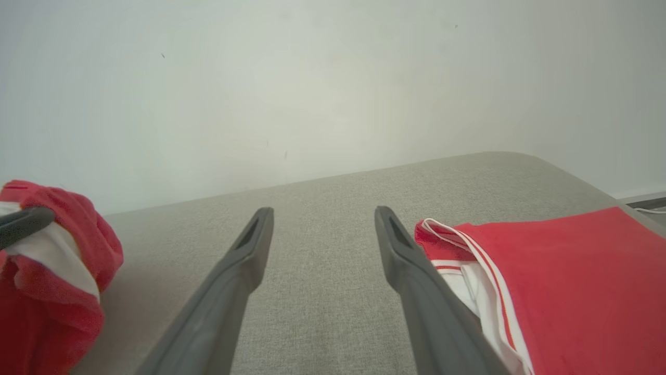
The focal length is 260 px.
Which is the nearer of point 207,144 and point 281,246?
point 281,246

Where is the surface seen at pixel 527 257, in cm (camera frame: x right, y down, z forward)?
(15.2, 5.6, 19.5)

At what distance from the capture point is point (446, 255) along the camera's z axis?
21.6 centimetres

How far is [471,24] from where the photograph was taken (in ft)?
1.485

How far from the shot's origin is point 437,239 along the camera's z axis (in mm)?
226

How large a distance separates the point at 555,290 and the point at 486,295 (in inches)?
1.79

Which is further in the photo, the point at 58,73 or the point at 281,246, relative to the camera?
the point at 58,73

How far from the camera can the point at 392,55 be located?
0.476 metres

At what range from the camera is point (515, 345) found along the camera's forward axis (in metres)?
0.148

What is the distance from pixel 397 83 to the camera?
0.498 meters

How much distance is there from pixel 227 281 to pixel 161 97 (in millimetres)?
569

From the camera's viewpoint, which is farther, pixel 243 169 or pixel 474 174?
pixel 243 169

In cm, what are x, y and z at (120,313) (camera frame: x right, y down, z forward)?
(-20.2, 12.2, 23.7)

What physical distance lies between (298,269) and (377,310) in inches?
3.36

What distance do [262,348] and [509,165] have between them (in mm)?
408

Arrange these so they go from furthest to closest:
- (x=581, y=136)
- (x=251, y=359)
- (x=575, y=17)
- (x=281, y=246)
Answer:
1. (x=581, y=136)
2. (x=575, y=17)
3. (x=281, y=246)
4. (x=251, y=359)

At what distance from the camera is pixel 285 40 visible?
46.2 cm

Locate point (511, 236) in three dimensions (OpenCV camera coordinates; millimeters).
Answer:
(156, 44, 219)

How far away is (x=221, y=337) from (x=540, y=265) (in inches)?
8.76

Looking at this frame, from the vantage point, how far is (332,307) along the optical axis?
212mm

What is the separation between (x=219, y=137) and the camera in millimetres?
545

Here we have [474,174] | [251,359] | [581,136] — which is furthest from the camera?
[581,136]

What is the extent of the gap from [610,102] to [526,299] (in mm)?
634
